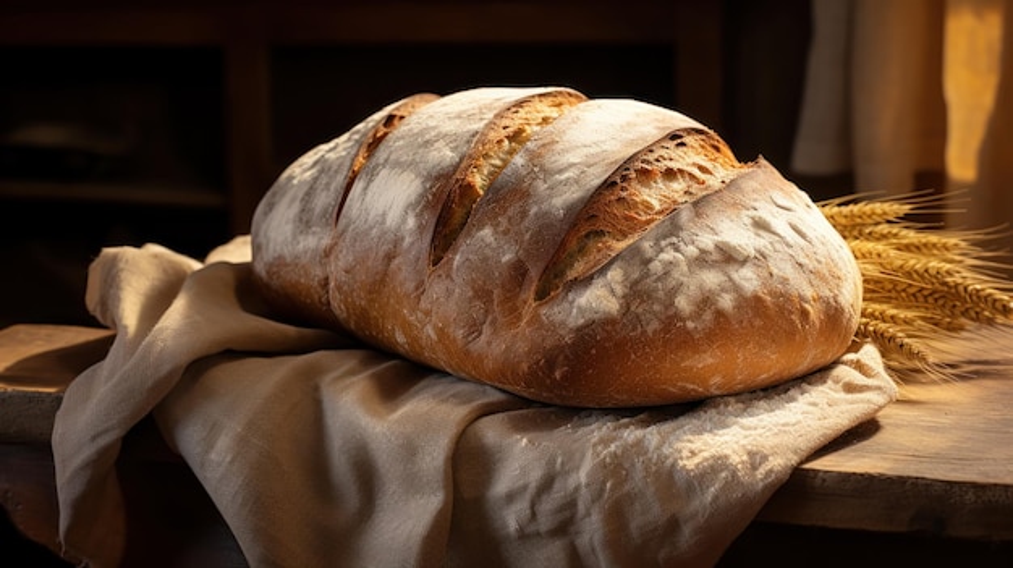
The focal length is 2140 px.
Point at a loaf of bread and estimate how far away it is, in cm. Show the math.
Location: (559, 248)
Opposite edges: (258, 209), (860, 292)
Apparent size = sqrt((860 - 258)^2 + (292 - 209)^2) = 608 px
True size ≈ 26.0 cm
Depth = focal length * true size / apparent size = 2140 * 26.0 / 608 = 91.5 cm
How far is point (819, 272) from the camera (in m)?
0.908
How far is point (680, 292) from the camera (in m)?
0.872
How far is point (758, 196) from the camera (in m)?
0.917
